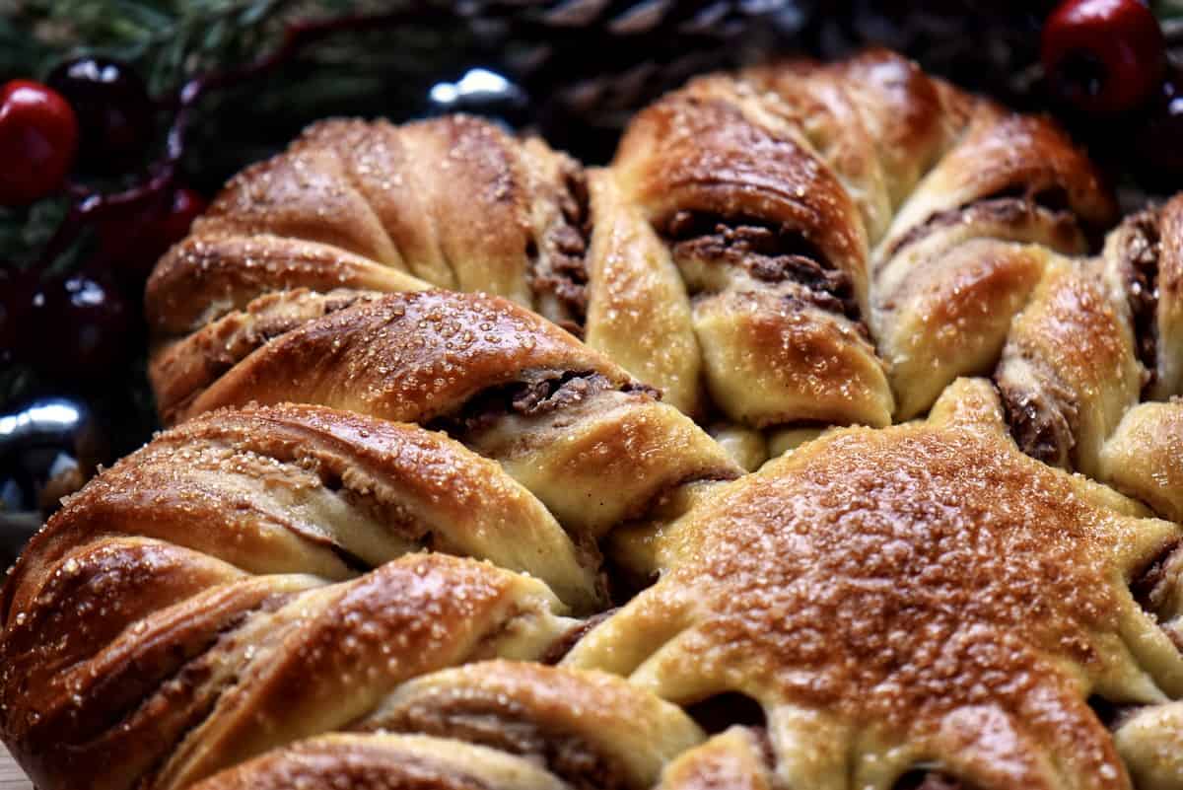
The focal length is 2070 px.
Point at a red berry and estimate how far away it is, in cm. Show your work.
Pixel: (106, 111)
Edge pixels: (83, 58), (129, 165)
Size in pixels = √((129 − 83)² + (165 − 58)²) = 116 px
True size ≈ 2.6 cm
Depth = focal length × true size ÷ size in pixels = 2070 × 2.6 ÷ 116 = 46.4 cm
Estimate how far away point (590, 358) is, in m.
0.377
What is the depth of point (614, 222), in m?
0.410
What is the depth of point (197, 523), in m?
0.354
